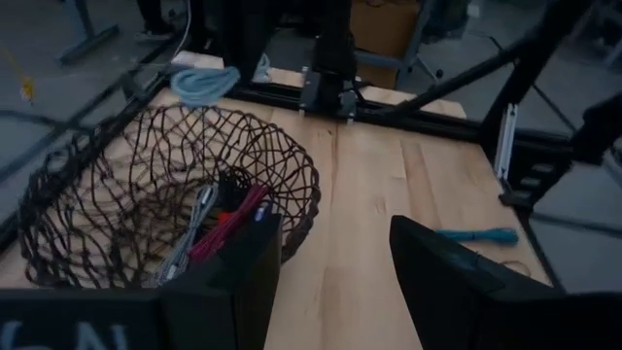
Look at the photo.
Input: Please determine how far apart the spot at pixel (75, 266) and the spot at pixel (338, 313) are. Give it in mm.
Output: Around 321 millimeters.
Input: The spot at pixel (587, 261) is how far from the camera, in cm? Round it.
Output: Around 172 centimeters.
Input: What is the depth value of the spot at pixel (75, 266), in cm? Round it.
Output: Around 37 centimeters.
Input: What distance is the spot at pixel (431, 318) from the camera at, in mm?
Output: Around 79 millimeters.
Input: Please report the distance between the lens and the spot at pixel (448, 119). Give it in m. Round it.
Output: Around 0.74 meters.
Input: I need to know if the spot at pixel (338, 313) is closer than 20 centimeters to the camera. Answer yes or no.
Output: No.
